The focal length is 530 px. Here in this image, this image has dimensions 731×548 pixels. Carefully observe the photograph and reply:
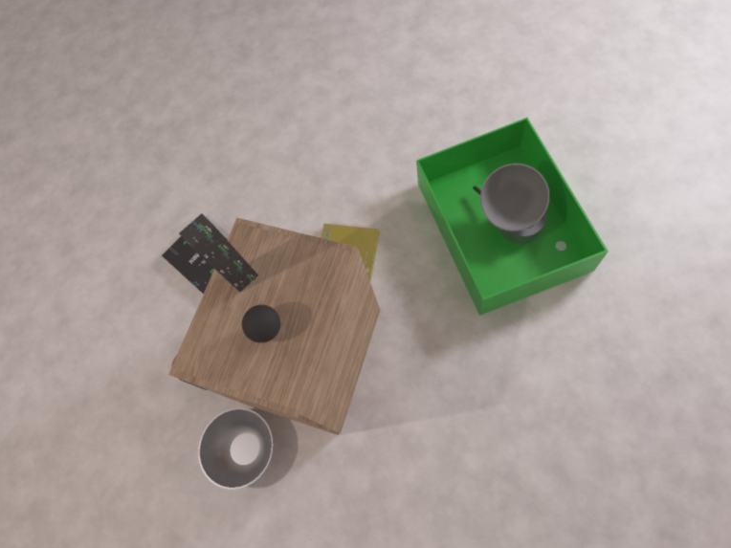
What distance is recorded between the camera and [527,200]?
1304 millimetres

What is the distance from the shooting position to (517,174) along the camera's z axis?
1290mm

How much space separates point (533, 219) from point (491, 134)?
0.246 metres

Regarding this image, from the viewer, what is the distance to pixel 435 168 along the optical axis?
1397mm

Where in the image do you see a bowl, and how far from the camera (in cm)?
(235, 449), 125.3 cm

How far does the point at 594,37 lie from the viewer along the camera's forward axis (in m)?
1.545

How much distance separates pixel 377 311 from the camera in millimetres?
1300

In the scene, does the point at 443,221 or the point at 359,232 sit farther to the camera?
the point at 359,232

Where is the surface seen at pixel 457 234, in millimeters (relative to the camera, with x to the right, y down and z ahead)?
(238, -101, 1376)

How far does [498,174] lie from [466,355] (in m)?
0.441

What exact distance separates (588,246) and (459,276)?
0.311 m

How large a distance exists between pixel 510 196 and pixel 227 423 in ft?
2.869

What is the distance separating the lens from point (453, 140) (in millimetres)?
1484

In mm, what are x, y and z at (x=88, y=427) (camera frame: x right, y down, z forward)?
(-691, 384, 1324)

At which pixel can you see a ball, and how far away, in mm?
(260, 323), 891 mm

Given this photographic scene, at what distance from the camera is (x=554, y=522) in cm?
111.3

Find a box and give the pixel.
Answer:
[218,252]

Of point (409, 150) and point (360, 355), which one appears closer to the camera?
point (360, 355)

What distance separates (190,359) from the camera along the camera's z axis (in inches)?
37.52
